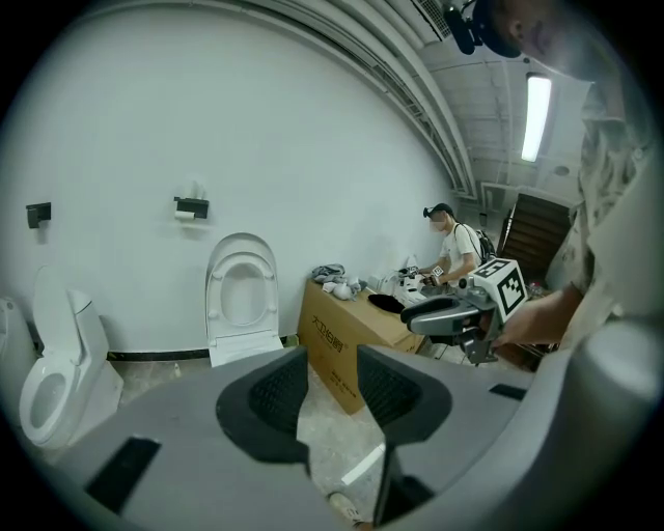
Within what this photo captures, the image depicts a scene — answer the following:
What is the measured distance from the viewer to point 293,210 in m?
1.051

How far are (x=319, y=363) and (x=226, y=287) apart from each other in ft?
2.912

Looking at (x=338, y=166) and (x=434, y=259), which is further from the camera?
(x=434, y=259)

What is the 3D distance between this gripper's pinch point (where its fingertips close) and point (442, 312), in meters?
0.175

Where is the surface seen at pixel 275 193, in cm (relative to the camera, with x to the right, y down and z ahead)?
(-37.3, -47.4, 94.0)

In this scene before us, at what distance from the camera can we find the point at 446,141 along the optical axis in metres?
1.517

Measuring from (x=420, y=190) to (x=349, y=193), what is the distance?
147.3 centimetres

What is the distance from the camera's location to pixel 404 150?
1578 millimetres

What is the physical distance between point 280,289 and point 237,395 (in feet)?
3.924

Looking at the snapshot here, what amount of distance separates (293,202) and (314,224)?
0.785 feet

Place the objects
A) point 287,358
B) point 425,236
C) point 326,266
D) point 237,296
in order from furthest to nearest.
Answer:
point 425,236 > point 326,266 > point 237,296 > point 287,358

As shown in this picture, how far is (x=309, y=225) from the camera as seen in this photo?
1163mm

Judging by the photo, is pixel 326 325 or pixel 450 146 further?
pixel 450 146

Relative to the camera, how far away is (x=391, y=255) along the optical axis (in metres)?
1.981

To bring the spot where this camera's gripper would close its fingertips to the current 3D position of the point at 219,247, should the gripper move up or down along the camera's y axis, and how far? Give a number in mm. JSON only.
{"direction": "up", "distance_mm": 142}

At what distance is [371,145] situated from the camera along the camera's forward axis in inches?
50.25

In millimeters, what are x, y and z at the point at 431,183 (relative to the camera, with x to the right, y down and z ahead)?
(1649, -1384, 2191)

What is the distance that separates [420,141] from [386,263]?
74.29 inches

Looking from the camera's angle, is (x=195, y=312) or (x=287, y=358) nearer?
(x=287, y=358)

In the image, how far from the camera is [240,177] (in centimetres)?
78.2

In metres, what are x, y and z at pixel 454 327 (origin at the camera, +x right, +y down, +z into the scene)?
(0.172, 0.087, 0.179)

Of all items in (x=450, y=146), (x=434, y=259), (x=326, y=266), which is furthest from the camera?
(x=434, y=259)

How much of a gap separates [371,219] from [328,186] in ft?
2.017

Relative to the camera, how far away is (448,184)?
2.740 m

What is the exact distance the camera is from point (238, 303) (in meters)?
0.761

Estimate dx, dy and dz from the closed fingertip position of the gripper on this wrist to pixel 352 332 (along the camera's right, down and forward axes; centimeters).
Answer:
(10.6, 33.5, 75.1)

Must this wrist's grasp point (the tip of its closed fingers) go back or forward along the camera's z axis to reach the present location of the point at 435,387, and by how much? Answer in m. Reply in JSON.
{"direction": "back", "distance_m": 0.070}
